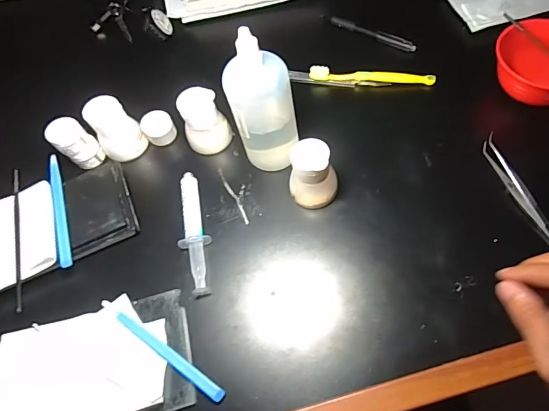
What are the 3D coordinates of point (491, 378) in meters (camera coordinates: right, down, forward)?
(0.177, 0.141, 0.302)

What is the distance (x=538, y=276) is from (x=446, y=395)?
12.3cm

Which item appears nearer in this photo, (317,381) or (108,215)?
(317,381)

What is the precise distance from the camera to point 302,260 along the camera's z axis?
1.274 ft

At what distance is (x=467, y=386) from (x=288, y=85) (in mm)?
304

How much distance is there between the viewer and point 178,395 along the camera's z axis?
34.7 cm

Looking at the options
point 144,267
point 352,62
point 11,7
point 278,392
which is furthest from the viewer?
point 11,7

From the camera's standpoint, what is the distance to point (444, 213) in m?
0.389

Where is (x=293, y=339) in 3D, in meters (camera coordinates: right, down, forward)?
(0.020, 0.121, 0.357)

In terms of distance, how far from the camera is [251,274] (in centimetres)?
39.1

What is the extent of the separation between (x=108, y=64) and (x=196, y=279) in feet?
1.305

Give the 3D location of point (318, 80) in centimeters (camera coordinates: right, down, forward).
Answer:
(5.9, -15.7, 49.0)

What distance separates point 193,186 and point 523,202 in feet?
1.134

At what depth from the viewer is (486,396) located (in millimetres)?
569

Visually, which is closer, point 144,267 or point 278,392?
point 278,392

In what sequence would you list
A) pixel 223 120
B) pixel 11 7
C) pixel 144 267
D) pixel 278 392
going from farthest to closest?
pixel 11 7, pixel 223 120, pixel 144 267, pixel 278 392

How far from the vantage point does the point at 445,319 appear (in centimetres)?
34.6

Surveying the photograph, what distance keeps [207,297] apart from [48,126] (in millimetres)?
246

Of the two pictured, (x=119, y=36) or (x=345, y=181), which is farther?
(x=119, y=36)

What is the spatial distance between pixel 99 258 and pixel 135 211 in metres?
0.057

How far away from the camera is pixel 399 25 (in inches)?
21.00

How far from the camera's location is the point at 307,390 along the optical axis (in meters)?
0.343

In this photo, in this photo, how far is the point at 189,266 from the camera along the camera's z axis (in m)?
0.394
